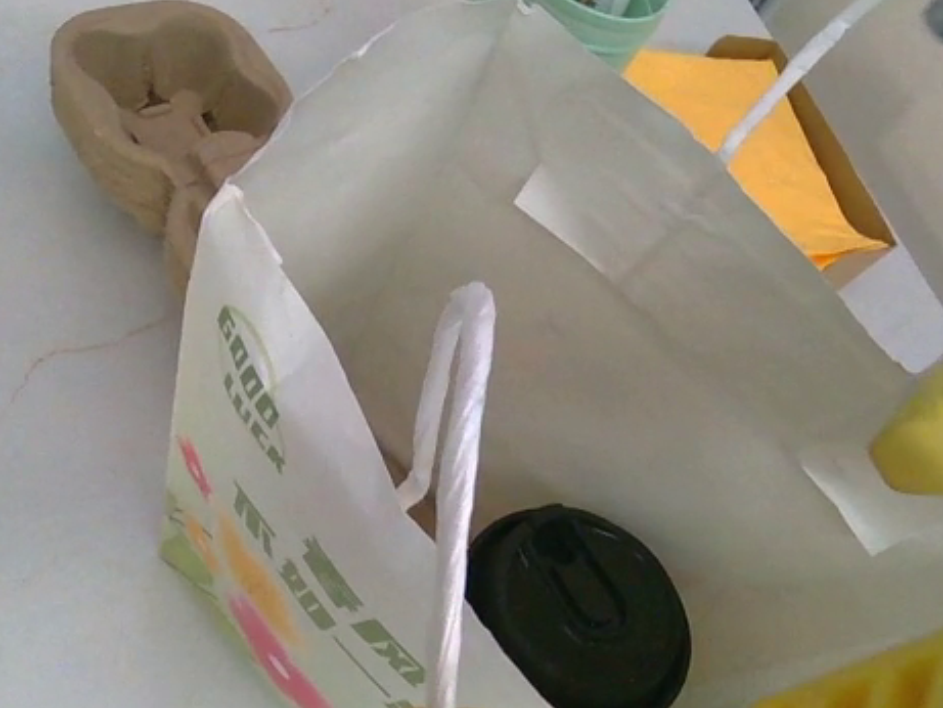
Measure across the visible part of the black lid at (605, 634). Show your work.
Physical size ≈ 8.5 cm
Endpoints: (506, 515), (665, 707)
Apparent size = √((665 - 506)² + (707 - 515)²) = 249 px
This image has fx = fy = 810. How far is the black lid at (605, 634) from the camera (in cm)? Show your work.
Distance = focal length · physical size / apparent size = 810 · 8.5 / 249 = 27.7 cm
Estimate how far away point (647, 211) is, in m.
0.22
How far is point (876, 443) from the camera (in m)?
0.19
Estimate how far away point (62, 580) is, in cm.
36.0
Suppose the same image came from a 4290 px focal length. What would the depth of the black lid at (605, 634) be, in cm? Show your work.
Distance = focal length · physical size / apparent size = 4290 · 8.5 / 249 = 146.4 cm
